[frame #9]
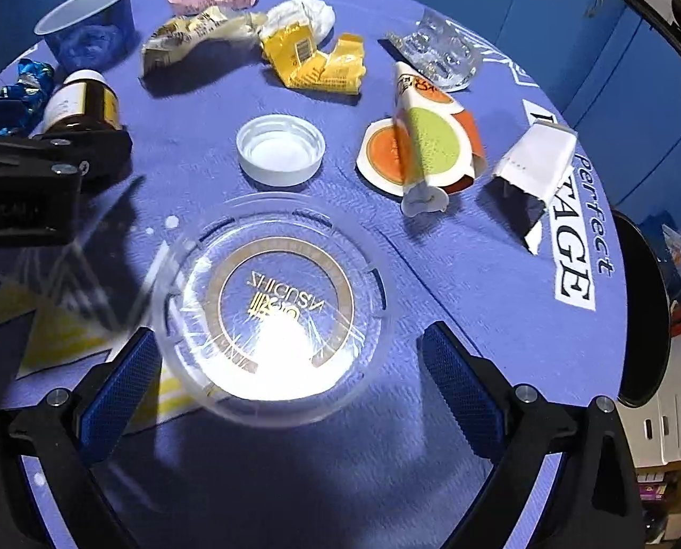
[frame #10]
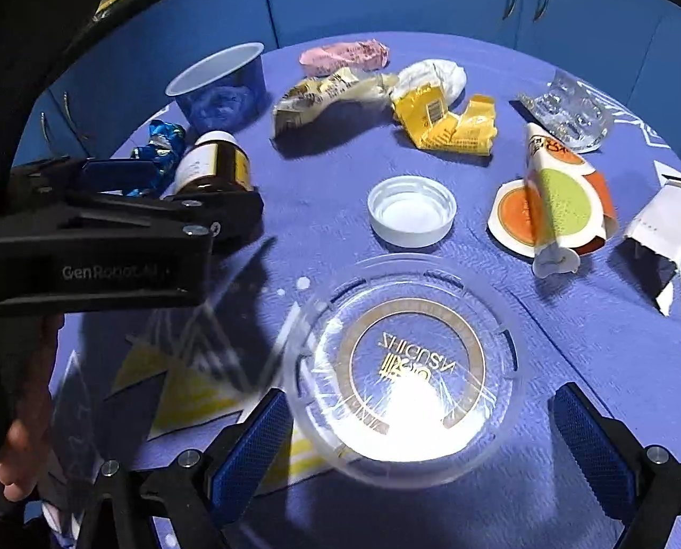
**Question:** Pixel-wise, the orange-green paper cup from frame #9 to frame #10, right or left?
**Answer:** Right

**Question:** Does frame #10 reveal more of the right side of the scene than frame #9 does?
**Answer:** No

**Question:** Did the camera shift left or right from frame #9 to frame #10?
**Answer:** Left

